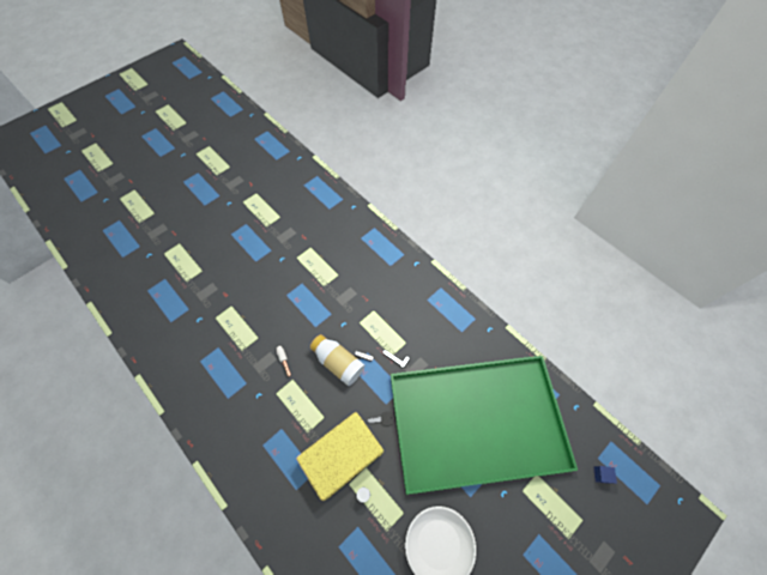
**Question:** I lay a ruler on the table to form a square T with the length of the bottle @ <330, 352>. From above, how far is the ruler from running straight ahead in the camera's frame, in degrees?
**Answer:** 39

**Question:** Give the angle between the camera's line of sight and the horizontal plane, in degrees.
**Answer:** 64

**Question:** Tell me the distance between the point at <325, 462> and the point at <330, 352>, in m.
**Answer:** 0.169

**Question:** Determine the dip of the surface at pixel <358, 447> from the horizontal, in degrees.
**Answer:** 0

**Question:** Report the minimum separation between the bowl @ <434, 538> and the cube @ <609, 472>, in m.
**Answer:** 0.212

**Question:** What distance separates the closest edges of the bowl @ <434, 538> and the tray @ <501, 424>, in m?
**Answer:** 0.022

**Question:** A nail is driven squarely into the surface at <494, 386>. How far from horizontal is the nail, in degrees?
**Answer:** 90

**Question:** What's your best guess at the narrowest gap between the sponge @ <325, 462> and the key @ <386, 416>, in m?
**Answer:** 0.009

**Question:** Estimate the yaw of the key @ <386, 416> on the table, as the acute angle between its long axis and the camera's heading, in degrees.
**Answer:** 84

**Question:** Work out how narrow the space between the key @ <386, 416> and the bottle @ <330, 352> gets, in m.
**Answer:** 0.064

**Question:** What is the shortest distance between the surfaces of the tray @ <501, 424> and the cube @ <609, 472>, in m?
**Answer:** 0.033

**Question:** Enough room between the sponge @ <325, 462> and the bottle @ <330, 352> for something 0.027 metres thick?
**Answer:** yes

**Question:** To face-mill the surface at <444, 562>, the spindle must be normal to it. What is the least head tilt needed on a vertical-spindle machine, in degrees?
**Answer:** 1

